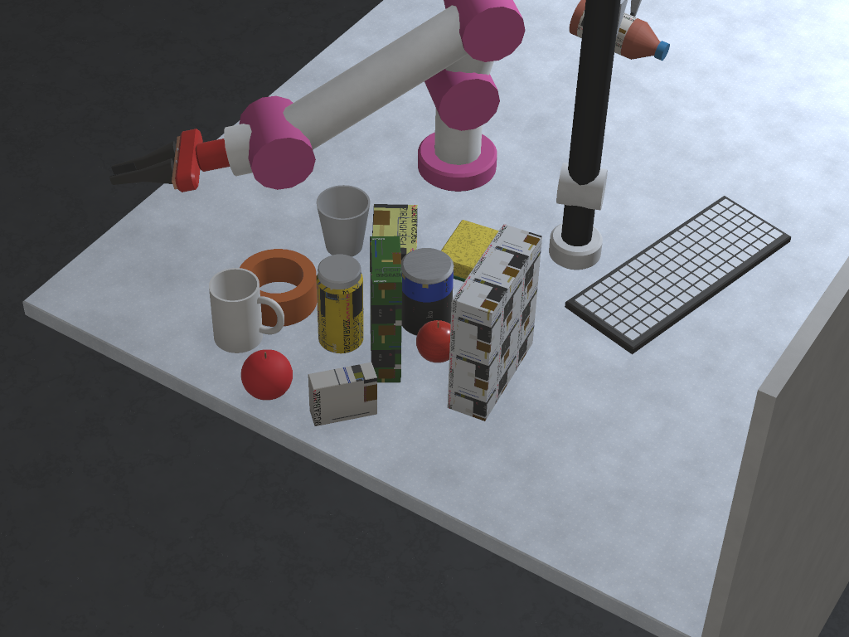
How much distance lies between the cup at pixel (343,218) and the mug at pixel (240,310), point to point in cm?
23 cm
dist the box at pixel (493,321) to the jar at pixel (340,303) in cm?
24 cm
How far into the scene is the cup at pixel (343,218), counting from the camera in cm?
239 cm
